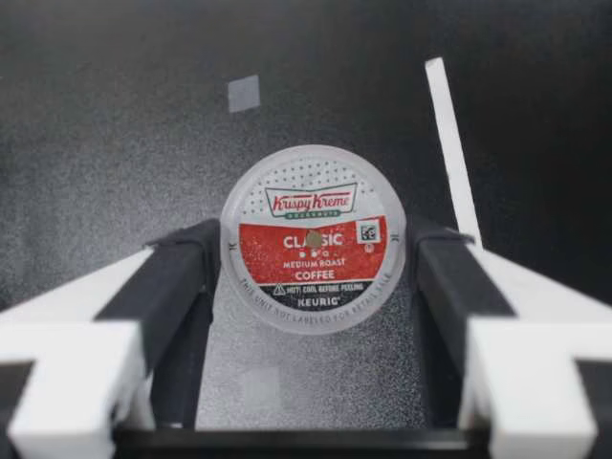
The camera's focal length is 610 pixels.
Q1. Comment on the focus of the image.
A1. The image is rather soft, and the nearest parts of the gripper are blurry.

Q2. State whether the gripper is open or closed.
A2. The gripper is open, with its two fingers apart.

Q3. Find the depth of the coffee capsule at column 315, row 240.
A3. ~4.9 in.

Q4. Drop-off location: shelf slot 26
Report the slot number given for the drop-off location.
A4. The drop-off location is slot 26.

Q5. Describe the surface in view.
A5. A dark, speckled, slightly shiny surface

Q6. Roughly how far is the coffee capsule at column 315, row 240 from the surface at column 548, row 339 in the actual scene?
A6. ~2.6 in.

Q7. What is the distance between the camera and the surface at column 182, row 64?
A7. ~14.5 in.

